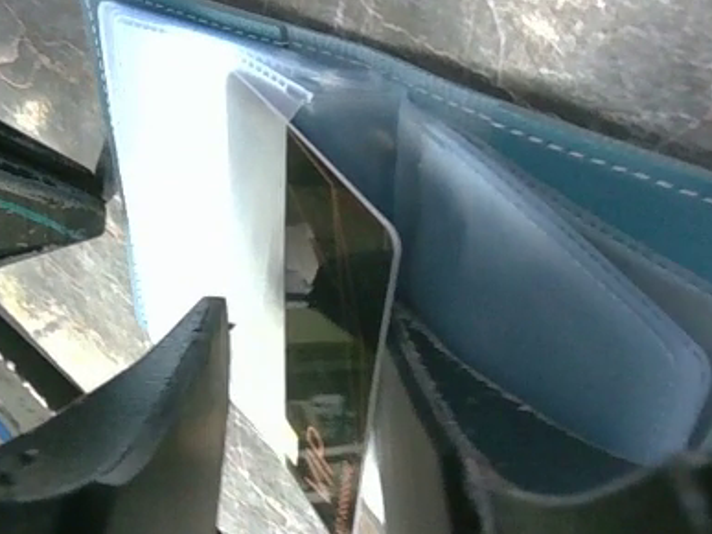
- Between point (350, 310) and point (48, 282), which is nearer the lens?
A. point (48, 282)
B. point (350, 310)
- B. point (350, 310)
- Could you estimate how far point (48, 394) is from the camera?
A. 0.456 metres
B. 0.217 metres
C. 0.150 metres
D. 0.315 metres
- D. 0.315 metres
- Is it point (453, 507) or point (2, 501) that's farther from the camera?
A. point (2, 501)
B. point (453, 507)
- B. point (453, 507)
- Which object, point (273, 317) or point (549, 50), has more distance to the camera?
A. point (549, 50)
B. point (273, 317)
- B. point (273, 317)
